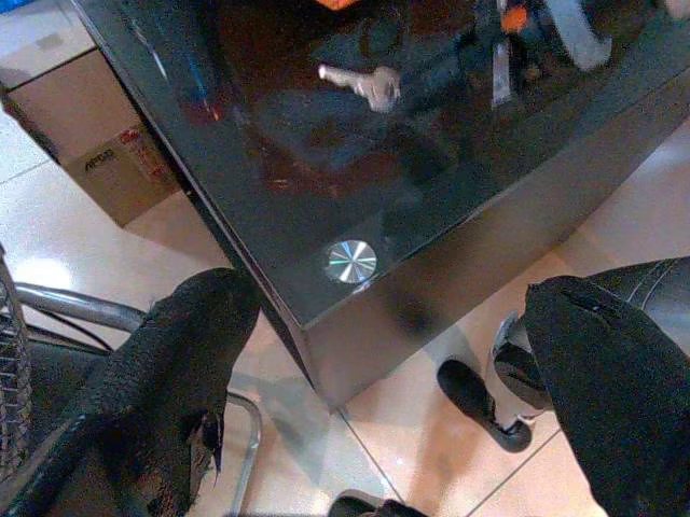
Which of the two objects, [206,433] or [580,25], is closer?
[206,433]

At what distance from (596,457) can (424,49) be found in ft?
1.11

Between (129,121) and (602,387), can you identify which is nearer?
(602,387)

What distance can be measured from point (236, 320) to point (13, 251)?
104.9cm

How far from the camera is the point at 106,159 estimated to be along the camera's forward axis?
808 millimetres

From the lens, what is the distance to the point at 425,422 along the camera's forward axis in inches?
29.40

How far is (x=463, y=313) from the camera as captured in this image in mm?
737

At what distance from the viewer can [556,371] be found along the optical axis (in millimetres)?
85

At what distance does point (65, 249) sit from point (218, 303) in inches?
39.53

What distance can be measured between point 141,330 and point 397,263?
0.21 meters

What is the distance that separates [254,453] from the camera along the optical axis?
0.69m

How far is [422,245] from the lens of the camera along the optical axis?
0.28 metres

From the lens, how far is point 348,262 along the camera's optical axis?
272mm

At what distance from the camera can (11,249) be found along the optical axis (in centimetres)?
89.3

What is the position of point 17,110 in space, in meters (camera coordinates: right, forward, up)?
(-0.542, 0.697, 0.252)

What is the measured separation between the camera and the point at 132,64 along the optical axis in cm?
35.5

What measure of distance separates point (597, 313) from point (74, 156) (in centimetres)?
87.9

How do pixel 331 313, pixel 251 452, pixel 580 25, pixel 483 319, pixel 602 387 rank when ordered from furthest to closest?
pixel 483 319
pixel 251 452
pixel 331 313
pixel 580 25
pixel 602 387

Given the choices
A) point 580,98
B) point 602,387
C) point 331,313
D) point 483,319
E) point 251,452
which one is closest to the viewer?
point 602,387

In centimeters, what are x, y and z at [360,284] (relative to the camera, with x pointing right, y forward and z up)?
(0.8, 26.6, -1.4)

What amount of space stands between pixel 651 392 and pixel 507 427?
71.0cm

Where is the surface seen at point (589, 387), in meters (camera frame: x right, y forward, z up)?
(0.042, 0.075, -0.022)

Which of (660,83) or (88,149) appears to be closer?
(660,83)
